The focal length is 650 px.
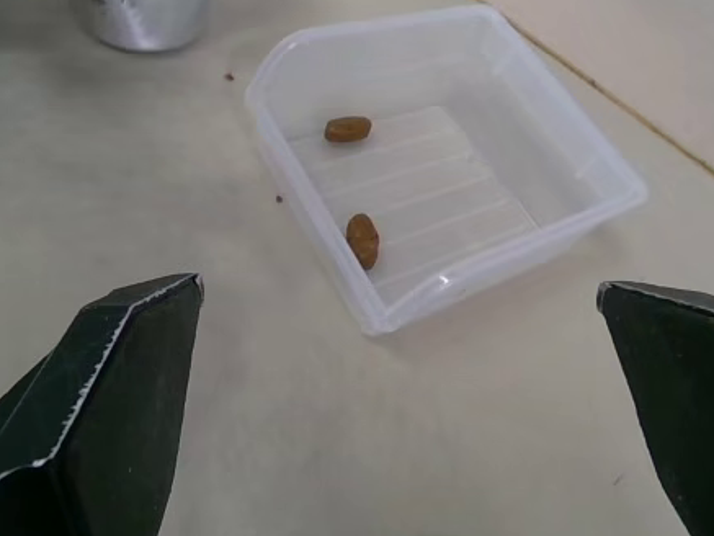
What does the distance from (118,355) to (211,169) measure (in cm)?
17.6

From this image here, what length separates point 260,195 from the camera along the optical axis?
23.8cm

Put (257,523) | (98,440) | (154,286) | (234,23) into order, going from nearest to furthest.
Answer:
(98,440)
(154,286)
(257,523)
(234,23)

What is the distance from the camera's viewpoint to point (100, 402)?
0.065 metres

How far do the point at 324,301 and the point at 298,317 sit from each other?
0.011 m

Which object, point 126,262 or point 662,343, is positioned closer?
point 662,343

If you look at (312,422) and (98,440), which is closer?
(98,440)

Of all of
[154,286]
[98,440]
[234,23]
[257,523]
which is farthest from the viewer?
[234,23]

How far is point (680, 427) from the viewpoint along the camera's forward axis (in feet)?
0.270

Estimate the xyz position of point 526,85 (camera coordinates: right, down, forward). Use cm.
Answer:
(7.2, -7.8, 27.0)

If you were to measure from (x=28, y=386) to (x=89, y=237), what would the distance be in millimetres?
157

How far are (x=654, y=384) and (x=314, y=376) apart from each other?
0.133m

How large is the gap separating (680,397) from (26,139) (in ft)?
0.720

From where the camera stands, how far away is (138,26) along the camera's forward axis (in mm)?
236

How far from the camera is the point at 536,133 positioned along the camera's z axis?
277mm

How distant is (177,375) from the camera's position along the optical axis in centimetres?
9.1

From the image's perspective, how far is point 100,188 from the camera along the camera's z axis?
0.725 ft

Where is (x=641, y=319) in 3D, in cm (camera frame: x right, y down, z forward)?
(4.0, 0.7, 9.2)

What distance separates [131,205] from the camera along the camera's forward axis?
0.221 metres

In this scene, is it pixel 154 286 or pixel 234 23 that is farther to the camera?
pixel 234 23

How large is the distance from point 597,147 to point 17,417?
243mm

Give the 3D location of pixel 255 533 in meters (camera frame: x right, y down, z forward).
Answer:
(-0.028, 0.073, 0.179)

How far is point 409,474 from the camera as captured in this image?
19.9 cm
